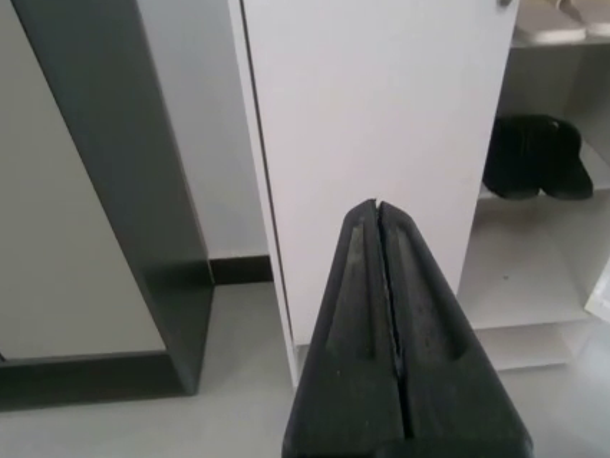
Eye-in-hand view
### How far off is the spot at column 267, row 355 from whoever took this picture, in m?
Close to 0.892 metres.

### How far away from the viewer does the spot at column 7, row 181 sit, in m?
The spot at column 7, row 181 sits about 0.555 metres away.

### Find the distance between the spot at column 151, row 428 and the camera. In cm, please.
The depth is 81.0 centimetres.

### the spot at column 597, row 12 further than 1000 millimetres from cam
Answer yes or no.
No.

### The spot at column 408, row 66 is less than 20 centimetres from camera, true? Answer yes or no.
No.

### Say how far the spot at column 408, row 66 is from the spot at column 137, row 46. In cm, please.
My estimate is 41.6 centimetres.

